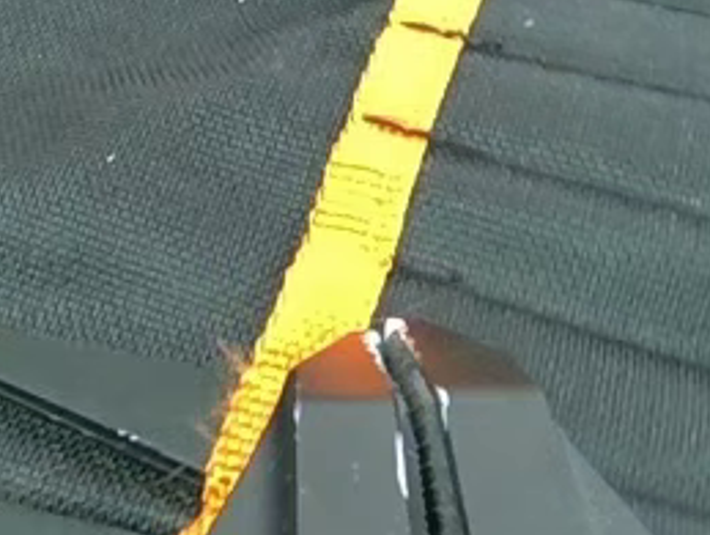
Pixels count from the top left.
Q1. From where this photo was taken, how far away is the point at (x=4, y=407)? Report lengths in centimetres. Roughly is fine.
A1. Measured from the camera, the point at (x=4, y=407) is 11 cm away.

Q2. how far apart the point at (x=497, y=34) and the point at (x=4, y=407)
Report lengths in centimetres. Roughly is fine.
A2. In the real scene, the point at (x=497, y=34) and the point at (x=4, y=407) are separated by 8 cm, point to point.

Q3. How distant is the point at (x=160, y=237) from the point at (x=26, y=399)? Report lengths in centimetres. Roughly is fine.
A3. The vector from the point at (x=26, y=399) to the point at (x=160, y=237) has a length of 2 cm.

Q4. Which is further into the scene, the point at (x=557, y=31) or the point at (x=94, y=434)?
A4. Of the point at (x=557, y=31) and the point at (x=94, y=434), the camera is farther from the point at (x=557, y=31).

Q5. How far does the point at (x=160, y=237) lie from the point of view of this shot? Report lengths in centimetres. Roughly is fine.
A5. Looking through the camera, the point at (x=160, y=237) is about 12 cm away.

Q6. What's the distance from my viewpoint to the point at (x=497, y=34)? Report lengths in centimetres. Roughly is fine.
A6. In this image, the depth of the point at (x=497, y=34) is roughly 14 cm.

